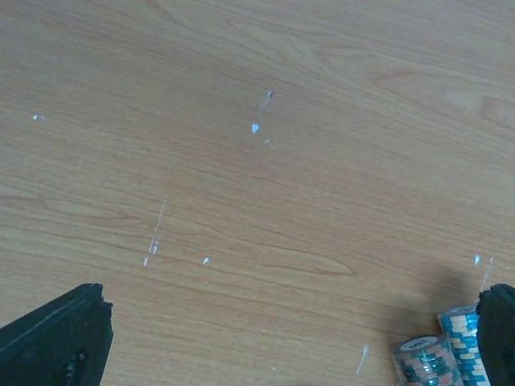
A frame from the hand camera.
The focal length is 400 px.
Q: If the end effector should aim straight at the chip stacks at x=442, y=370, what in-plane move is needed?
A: Right by 93mm / down by 147mm.
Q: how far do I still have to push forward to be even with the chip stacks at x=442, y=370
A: Around 97mm.
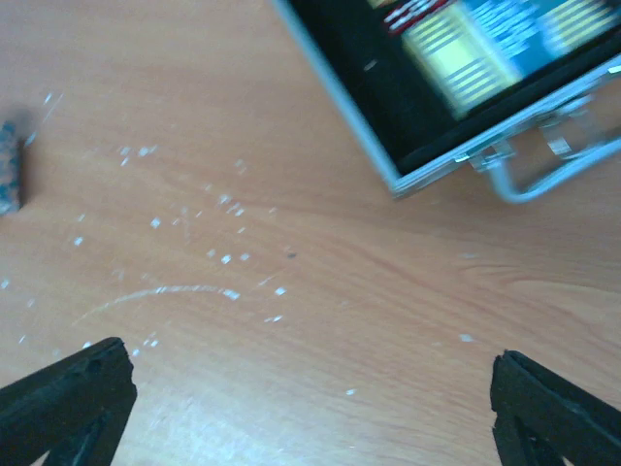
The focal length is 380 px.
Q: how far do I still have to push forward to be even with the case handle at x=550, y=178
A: Around 140mm.
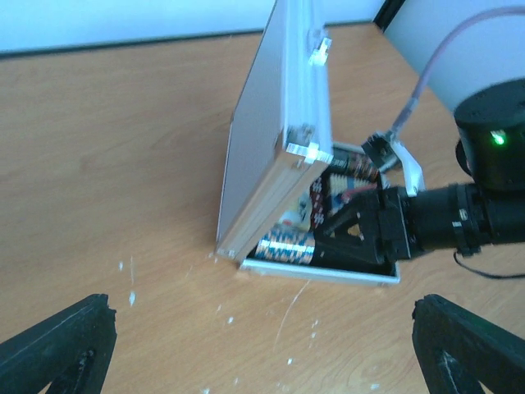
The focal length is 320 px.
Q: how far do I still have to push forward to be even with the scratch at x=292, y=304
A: Around 226mm.
